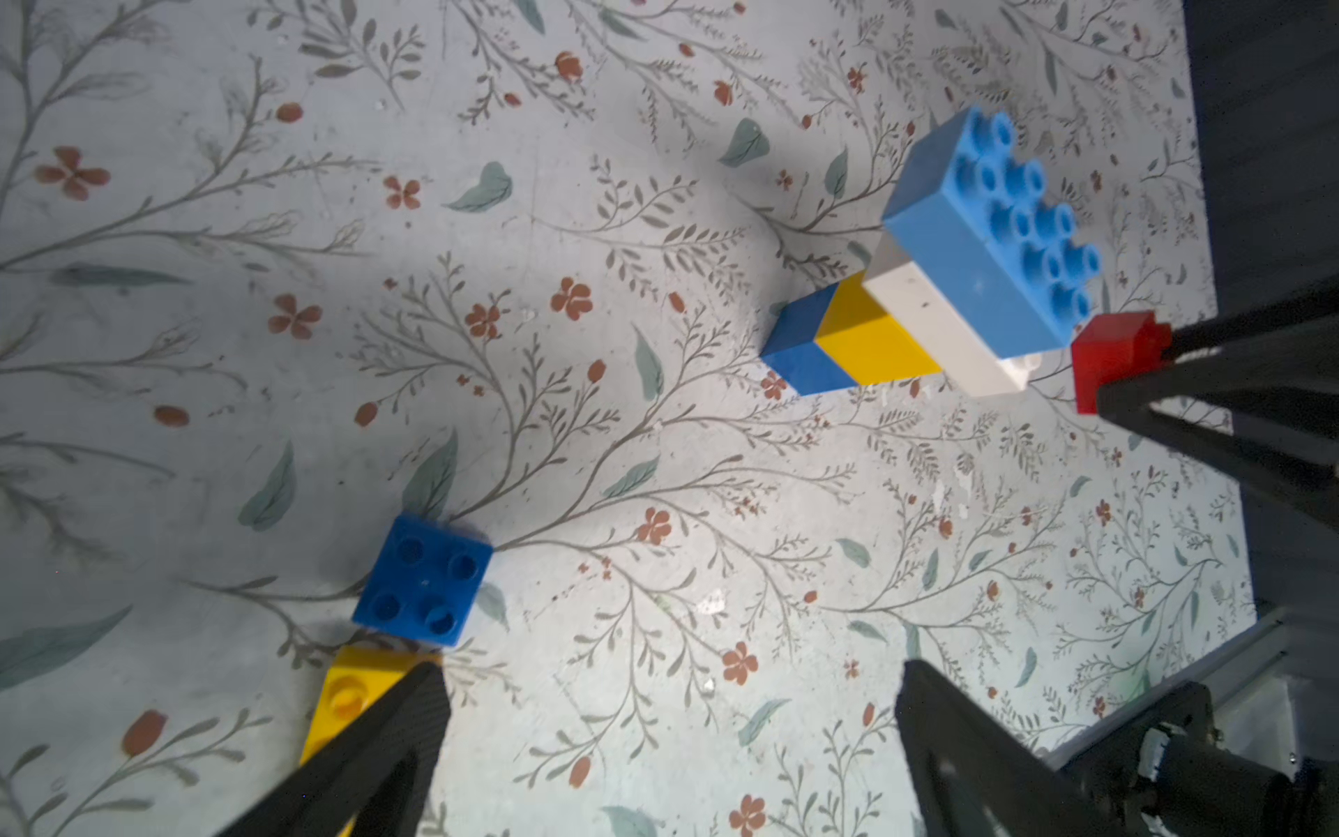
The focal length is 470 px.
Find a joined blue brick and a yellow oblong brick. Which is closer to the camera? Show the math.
Joined blue brick: pixel (792, 353), depth ≈ 21.1 cm
Yellow oblong brick: pixel (862, 338), depth ≈ 17.6 cm
Depths: 17.6 < 21.1
Closer to the camera: yellow oblong brick
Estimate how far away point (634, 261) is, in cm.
20.5
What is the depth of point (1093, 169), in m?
0.379
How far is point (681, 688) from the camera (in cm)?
20.1
